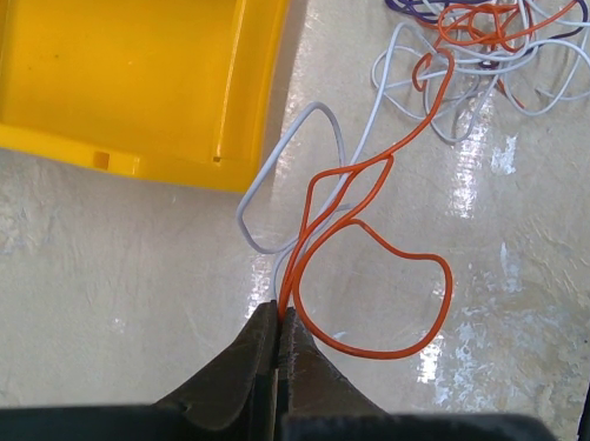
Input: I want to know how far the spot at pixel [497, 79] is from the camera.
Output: Roughly 247 mm
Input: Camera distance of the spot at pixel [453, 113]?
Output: Roughly 251 mm
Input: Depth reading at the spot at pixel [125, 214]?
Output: Roughly 275 mm
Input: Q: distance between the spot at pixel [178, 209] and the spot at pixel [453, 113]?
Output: Roughly 165 mm
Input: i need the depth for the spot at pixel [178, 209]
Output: Roughly 271 mm
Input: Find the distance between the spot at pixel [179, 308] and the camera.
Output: Roughly 273 mm
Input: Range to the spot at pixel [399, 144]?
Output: Roughly 251 mm
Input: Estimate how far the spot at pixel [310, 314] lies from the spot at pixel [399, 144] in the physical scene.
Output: Roughly 109 mm
